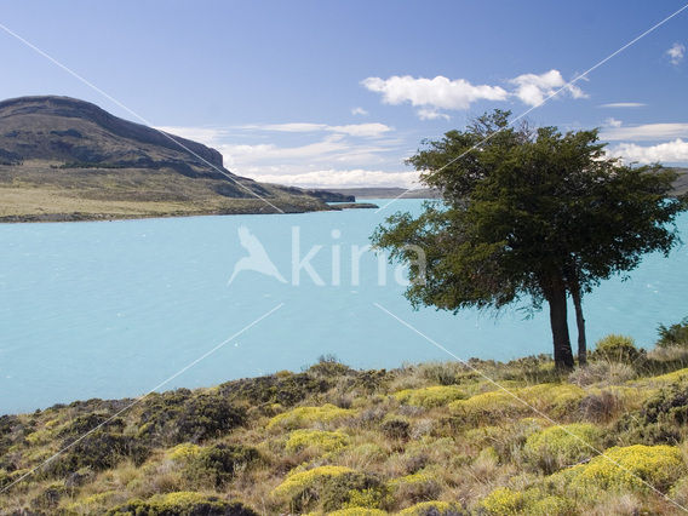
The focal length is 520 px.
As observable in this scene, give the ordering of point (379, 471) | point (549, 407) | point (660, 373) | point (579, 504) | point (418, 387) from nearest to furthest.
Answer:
point (579, 504) → point (379, 471) → point (549, 407) → point (660, 373) → point (418, 387)

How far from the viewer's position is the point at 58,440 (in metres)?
11.5

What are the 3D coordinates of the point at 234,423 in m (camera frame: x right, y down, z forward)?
(-2.46, 3.70, 11.57)

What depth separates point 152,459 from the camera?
9.48m

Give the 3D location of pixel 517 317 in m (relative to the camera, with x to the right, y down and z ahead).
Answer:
(11.65, 4.03, 35.19)

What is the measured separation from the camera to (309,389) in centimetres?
1454

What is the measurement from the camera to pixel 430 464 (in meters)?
6.96

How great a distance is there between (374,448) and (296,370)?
16.0 meters

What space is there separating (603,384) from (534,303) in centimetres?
535

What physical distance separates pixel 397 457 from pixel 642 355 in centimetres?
942

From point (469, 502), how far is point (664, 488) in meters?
1.85

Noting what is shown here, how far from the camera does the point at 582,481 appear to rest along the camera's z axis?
17.5ft

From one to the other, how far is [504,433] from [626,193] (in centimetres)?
769

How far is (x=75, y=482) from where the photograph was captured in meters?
8.46

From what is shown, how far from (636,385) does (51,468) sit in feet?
34.9

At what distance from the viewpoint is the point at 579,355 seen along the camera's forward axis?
45.4 feet

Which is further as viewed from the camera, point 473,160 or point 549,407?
point 473,160

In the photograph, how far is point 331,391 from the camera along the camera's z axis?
13957 mm

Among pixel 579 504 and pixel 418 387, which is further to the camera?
pixel 418 387

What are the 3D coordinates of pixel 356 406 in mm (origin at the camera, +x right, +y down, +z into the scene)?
(288, 3410, 11943)

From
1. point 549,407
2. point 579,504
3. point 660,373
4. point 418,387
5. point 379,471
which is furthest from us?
point 418,387

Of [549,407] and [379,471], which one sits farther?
[549,407]

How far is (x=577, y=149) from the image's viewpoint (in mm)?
12814
